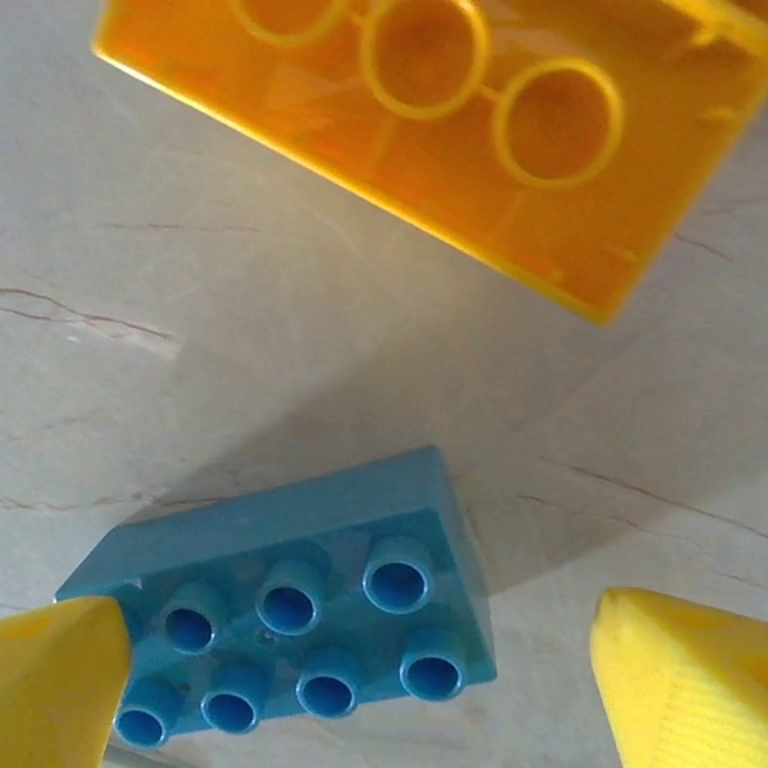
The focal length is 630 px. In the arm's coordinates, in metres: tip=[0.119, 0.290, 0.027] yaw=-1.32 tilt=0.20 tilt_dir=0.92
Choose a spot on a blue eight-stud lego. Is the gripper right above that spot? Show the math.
Blue eight-stud lego: at (304, 615)
Where the gripper would land: (354, 623)
Gap right in the picture ≈ -0.006 m
Gap up in the picture ≈ 0.004 m
Picture right, in the arm's axes = (cos(yaw), sin(yaw)) = (cos(-1.32), sin(-1.32)) = (0.248, -0.969)
Picture up, in the arm's axes = (-sin(yaw), cos(yaw)) = (0.969, 0.248)
Move = gap right · picture right + gap up · picture up = -0.006 · (0.248, -0.969) + 0.004 · (0.969, 0.248) = (0.002, 0.007) m
Goal = tip + move = (0.119, 0.290) + (0.002, 0.007) = (0.121, 0.297) m
Distance to move = √(0.002² + 0.007²) = 0.007 m
Lined up (within 0.02 m)? 0.007 < 0.02, so yes
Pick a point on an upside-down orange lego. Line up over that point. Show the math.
Upside-down orange lego: at (448, 112)
Where the gripper would land: (354, 623)
Gap right in the picture ≈ 0.011 m
Gap up in the picture ≈ 0.068 m
Picture right, in the arm's axes = (cos(yaw), sin(yaw)) = (cos(-1.32), sin(-1.32)) = (0.248, -0.969)
Picture up, in the arm's axes = (-sin(yaw), cos(yaw)) = (0.969, 0.248)
Move = gap right · picture right + gap up · picture up = 0.011 · (0.248, -0.969) + 0.068 · (0.969, 0.248) = (0.069, 0.006) m
Goal = tip + move = (0.119, 0.290) + (0.069, 0.006) = (0.188, 0.296) m
Distance to move = √(0.069² + 0.006²) = 0.069 m
Lined up before moving (within 0.02 m)? 0.069 ≥ 0.02, so no
